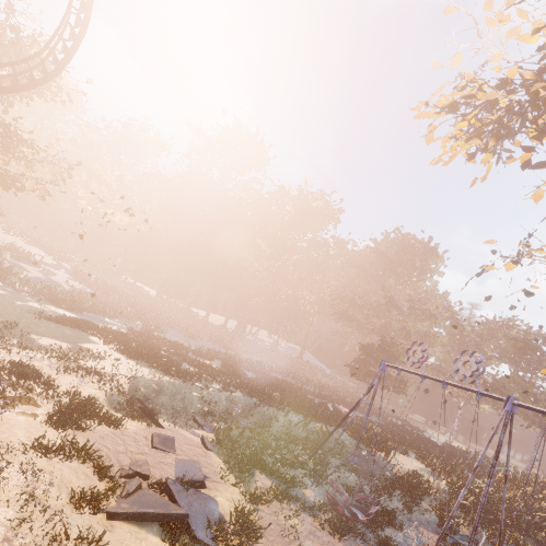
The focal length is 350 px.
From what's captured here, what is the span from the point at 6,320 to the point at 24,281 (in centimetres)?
1724

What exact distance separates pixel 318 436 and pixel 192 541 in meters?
15.5

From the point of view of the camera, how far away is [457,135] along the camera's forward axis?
2334 cm

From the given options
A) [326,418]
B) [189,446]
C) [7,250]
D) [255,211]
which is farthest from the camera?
[255,211]

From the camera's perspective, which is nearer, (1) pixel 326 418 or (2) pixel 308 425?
(2) pixel 308 425

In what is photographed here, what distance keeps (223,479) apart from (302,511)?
2946 millimetres

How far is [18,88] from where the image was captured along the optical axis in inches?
719

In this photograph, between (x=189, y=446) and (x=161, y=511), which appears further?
(x=189, y=446)

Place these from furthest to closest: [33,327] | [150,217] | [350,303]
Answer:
1. [150,217]
2. [350,303]
3. [33,327]

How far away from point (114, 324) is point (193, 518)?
29.0 meters

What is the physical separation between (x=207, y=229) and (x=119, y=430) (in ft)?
173

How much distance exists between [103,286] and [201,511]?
1819 inches

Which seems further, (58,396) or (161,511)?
(58,396)

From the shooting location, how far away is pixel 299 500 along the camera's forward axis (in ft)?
41.9

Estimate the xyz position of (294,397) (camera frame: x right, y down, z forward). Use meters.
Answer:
(1.74, 10.43, 28.80)

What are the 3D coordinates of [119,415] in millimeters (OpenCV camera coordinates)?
(-6591, 6108, 14204)

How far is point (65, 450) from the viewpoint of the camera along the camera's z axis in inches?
355

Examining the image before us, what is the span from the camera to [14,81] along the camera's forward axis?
716 inches

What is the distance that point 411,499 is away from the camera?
17.0 m

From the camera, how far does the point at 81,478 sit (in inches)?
332

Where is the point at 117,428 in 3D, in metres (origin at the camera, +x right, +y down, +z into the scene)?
(-6.00, 5.99, 12.71)

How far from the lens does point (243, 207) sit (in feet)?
237

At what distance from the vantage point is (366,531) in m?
13.0
